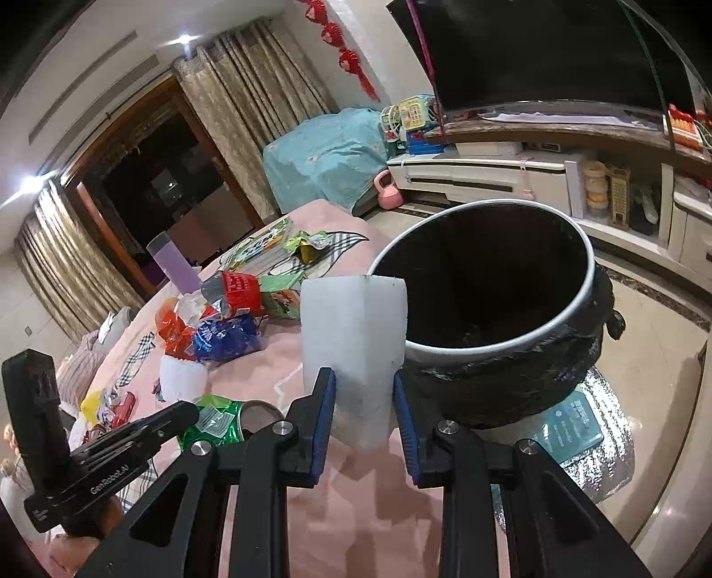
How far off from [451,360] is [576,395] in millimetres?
282

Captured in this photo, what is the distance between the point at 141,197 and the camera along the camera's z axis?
260.7cm

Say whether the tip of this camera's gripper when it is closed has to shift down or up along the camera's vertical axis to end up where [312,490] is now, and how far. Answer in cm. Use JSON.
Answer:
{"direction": "down", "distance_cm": 8.7}

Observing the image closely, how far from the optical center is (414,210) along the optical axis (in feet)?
5.24

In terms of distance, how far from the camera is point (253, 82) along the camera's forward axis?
1.74 m

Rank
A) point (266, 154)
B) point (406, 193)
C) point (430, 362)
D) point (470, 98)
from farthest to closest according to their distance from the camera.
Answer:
point (266, 154) > point (406, 193) > point (470, 98) > point (430, 362)

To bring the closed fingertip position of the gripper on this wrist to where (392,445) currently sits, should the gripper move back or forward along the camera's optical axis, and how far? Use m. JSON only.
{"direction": "forward", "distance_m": 0.026}

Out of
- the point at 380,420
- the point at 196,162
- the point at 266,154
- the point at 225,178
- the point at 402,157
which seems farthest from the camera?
the point at 196,162

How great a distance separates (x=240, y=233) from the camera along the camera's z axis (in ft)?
11.82

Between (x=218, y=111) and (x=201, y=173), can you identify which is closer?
(x=218, y=111)

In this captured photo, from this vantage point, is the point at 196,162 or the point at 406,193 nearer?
the point at 406,193

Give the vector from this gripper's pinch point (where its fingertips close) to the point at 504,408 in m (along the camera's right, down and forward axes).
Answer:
(0.094, 0.032, 0.025)

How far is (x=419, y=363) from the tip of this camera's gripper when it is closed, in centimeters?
5.0

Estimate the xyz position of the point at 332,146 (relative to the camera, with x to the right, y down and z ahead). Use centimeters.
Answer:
(-19.5, -106.8, 160.9)

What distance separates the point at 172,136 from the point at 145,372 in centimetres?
363.0

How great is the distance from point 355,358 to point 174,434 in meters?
0.16

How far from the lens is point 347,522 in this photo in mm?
126

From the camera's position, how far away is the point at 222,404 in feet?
0.55

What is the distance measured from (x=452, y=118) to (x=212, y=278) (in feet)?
4.64

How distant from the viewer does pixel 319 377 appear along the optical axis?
0.356 feet

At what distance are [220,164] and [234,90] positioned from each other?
743 millimetres

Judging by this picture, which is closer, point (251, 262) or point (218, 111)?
point (251, 262)

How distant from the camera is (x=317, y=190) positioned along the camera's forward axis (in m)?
1.58

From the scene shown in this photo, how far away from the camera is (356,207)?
5.713 feet

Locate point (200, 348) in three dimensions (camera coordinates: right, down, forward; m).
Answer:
(-0.203, 0.054, 0.300)

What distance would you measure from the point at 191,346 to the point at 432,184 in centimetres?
138.8

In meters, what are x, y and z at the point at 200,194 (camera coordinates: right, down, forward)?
(-2.219, -1.521, 3.077)
